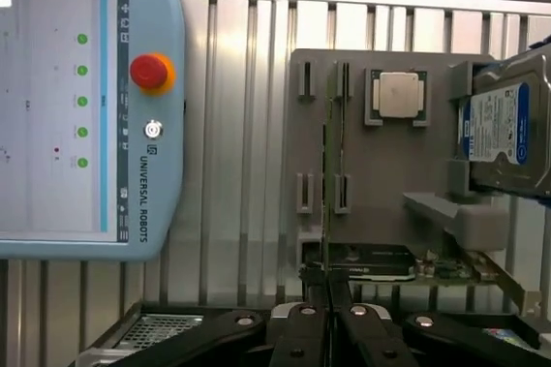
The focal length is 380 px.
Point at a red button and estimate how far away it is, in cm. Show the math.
Position in the image: (147, 70)
Edges: (130, 71), (167, 71)
Apparent size = 167 - 130 = 37 px
Actual size ≈ 3.0 cm
Depth = focal length * actual size / apparent size = 380 * 3.0 / 37 = 30.8 cm
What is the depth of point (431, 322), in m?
0.100
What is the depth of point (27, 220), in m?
0.351
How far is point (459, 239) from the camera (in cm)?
25.7
